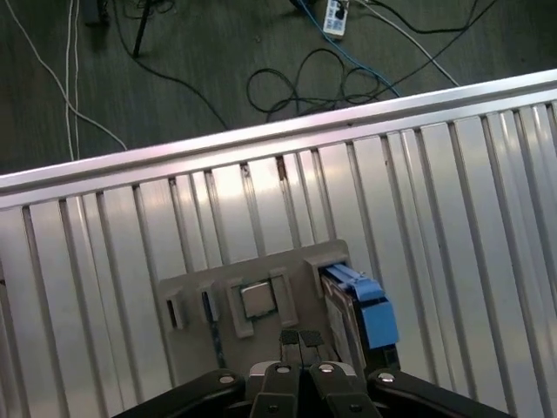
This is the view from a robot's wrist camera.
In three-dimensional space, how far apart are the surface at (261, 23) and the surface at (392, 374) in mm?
around 1352 millimeters

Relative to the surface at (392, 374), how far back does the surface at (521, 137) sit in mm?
around 285 millimeters

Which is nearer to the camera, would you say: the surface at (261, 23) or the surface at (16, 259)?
the surface at (16, 259)

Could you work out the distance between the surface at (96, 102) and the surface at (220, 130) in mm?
around 452 millimeters

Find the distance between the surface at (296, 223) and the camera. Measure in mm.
around 382 millimeters

